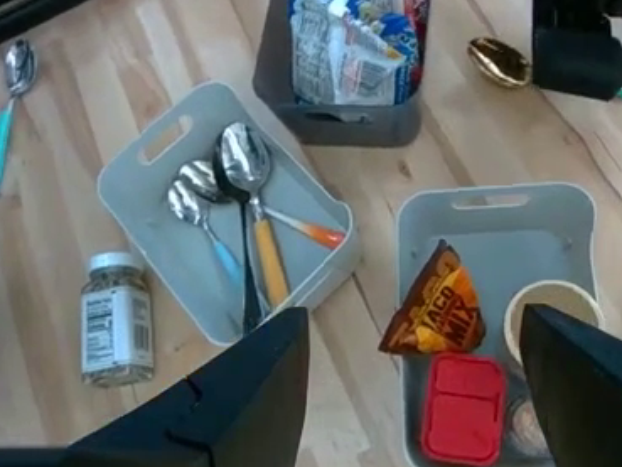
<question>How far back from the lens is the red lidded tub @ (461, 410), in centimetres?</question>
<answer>33.2 centimetres</answer>
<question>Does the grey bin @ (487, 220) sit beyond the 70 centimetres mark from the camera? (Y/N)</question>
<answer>N</answer>
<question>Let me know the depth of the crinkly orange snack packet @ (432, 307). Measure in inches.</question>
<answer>14.3 inches</answer>
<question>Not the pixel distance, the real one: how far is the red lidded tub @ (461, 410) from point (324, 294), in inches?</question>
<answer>6.2 inches</answer>
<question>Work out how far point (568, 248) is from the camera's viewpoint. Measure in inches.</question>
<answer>16.4 inches</answer>
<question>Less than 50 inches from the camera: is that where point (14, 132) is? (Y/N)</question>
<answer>Y</answer>
